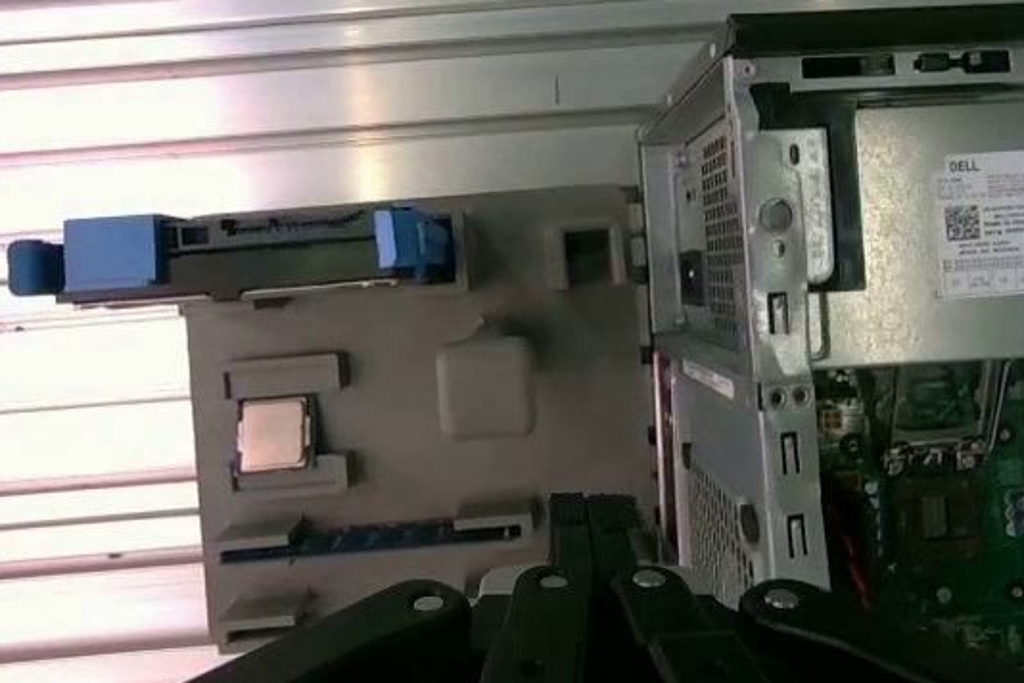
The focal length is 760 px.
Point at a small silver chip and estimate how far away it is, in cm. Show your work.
Location: (277, 424)
Endpoints: (238, 435), (311, 435)
Apparent size = 311 − 238 = 73 px
True size ≈ 3.4 cm
Depth = focal length × true size / apparent size = 760 × 3.4 / 73 = 35.4 cm
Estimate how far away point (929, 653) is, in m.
0.096
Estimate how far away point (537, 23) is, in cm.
38.4
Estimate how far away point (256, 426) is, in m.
0.357
